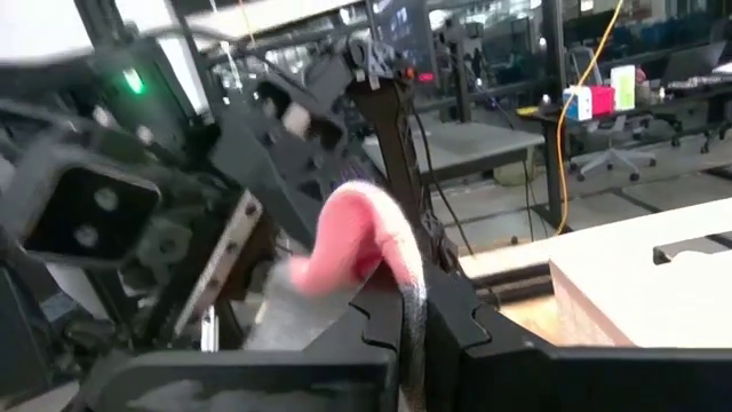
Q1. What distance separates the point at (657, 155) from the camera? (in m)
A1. 3.325

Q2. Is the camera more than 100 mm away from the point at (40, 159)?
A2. Yes

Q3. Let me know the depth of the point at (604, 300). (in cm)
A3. 25.2

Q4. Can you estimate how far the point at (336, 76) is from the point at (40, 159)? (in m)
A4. 0.290

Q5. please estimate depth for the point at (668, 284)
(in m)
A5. 0.354

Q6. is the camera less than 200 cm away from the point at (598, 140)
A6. No

